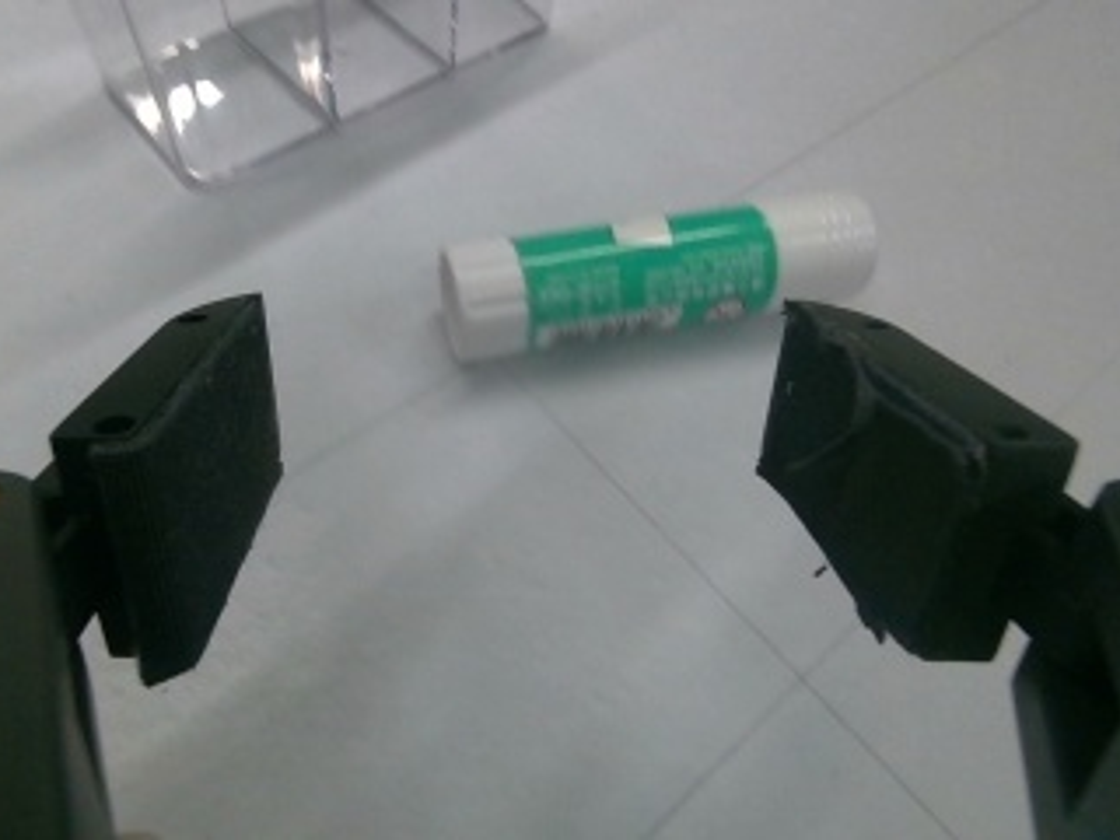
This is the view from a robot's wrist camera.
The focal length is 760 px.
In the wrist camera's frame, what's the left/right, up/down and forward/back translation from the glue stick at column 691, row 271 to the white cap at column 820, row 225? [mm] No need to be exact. right by 30, up by 11 and forward by 5
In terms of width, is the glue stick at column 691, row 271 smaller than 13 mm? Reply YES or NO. NO.
